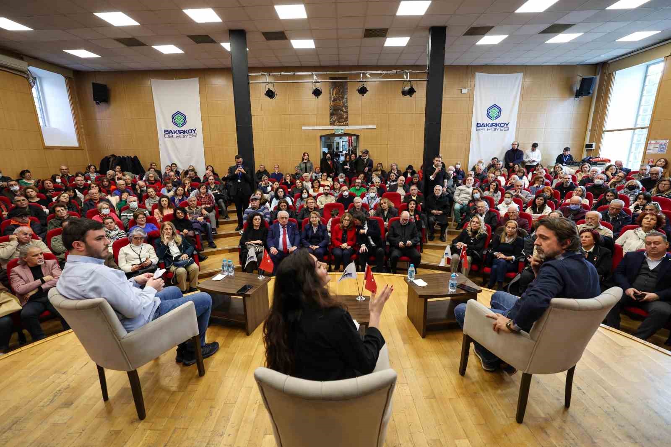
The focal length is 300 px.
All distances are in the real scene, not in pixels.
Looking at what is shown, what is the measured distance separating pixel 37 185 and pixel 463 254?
10.3 metres

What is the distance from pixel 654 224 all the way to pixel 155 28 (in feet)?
30.9

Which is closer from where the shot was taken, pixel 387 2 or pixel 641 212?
pixel 641 212

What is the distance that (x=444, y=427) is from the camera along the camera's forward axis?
201 cm

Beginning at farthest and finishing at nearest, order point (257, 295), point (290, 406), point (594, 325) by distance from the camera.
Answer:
point (257, 295), point (594, 325), point (290, 406)

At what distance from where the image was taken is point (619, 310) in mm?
3148

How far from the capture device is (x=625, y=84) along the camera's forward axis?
936 centimetres

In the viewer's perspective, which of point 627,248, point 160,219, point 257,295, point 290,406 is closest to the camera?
point 290,406

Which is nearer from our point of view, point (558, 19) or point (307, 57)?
point (558, 19)

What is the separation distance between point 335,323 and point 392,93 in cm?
1051

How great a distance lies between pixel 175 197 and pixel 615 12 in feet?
32.9

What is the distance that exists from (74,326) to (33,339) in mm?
2088

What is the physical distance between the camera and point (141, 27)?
21.1 ft

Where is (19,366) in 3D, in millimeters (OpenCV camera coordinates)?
(-2809, 1273, 2639)

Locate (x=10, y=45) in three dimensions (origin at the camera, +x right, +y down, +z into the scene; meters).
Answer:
(-8.21, -4.48, 7.49)

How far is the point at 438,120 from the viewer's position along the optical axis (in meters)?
6.74

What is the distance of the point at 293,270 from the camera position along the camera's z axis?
136cm

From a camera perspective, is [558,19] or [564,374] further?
[558,19]

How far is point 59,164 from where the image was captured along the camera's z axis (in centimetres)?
943

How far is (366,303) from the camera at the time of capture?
3.09 meters

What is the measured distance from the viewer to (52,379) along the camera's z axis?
249cm

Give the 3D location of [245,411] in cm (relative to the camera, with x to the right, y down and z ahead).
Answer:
(-66, 137, 216)

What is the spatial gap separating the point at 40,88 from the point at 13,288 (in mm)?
9471
